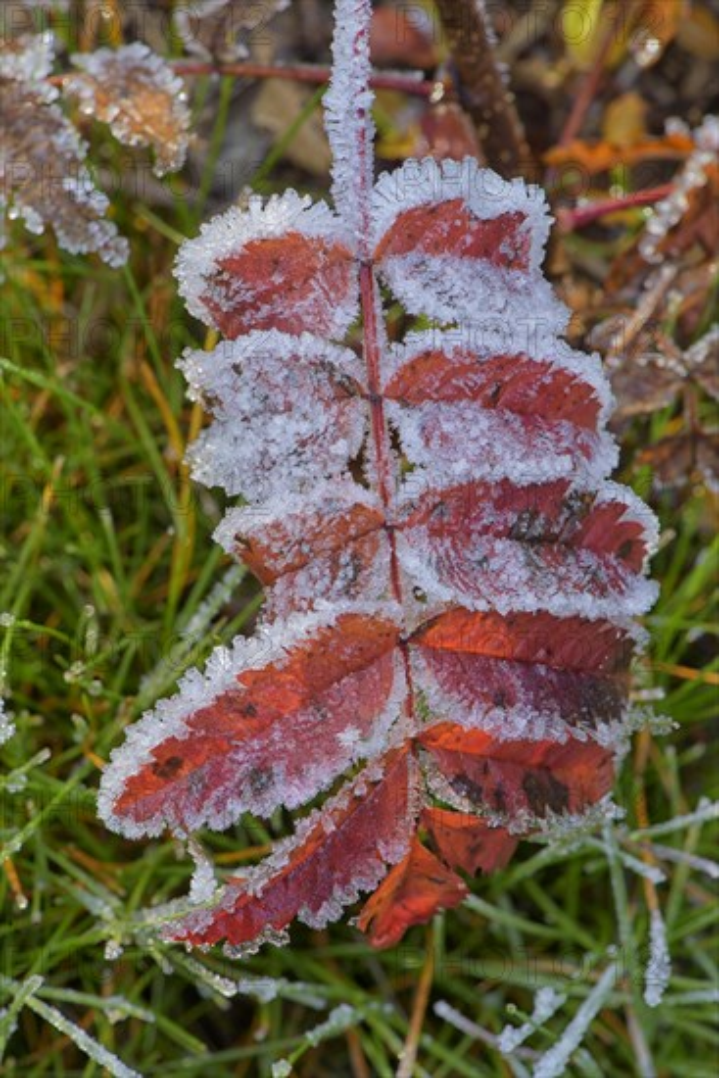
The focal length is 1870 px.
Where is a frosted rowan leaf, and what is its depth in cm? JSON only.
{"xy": [259, 728], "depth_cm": 20.4}
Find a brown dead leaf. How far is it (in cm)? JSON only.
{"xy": [134, 100], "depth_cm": 24.6}
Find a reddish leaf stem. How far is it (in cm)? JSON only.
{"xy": [381, 445], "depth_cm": 21.3}
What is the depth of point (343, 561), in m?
0.211
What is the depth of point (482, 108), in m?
0.275
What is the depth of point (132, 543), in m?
0.304
